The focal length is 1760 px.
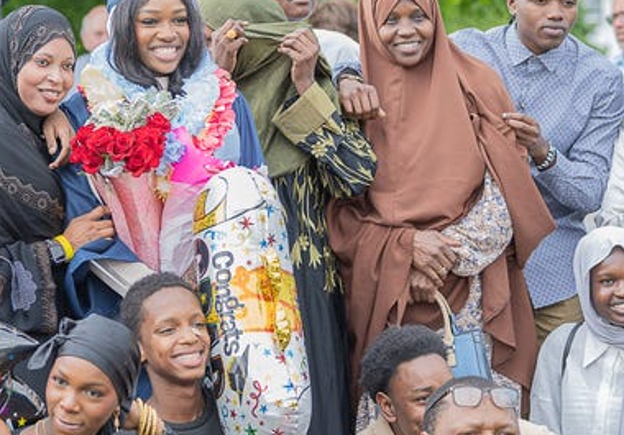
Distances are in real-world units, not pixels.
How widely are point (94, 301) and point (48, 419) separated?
3.00 ft

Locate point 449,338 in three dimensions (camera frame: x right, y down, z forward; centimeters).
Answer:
(52, 46, 672)

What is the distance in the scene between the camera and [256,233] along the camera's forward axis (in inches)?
237

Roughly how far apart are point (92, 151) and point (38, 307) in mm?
589

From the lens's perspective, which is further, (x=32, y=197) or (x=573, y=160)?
(x=573, y=160)

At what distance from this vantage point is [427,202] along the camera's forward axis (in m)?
6.86

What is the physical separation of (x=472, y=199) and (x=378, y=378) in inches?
35.8

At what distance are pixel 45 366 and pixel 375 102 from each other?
5.95 ft

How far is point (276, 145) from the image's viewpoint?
6798mm

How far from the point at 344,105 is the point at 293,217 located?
18.9 inches

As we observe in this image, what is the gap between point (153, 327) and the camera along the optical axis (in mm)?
5923

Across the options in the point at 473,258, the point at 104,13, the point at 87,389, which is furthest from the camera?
the point at 104,13

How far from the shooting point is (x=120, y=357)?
5.49 meters

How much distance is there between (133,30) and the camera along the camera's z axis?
6418mm

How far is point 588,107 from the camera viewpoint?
7458 millimetres

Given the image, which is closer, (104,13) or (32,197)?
(32,197)

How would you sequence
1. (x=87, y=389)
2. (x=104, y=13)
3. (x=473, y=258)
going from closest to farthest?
(x=87, y=389) < (x=473, y=258) < (x=104, y=13)

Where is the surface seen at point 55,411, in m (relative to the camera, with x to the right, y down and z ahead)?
(-0.80, 0.60, 5.43)

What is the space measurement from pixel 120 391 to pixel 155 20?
1.56 metres

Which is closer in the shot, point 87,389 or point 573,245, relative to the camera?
point 87,389

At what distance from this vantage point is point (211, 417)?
19.8ft

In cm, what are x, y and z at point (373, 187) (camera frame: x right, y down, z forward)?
(24, -12, 693)

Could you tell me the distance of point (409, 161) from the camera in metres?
6.89
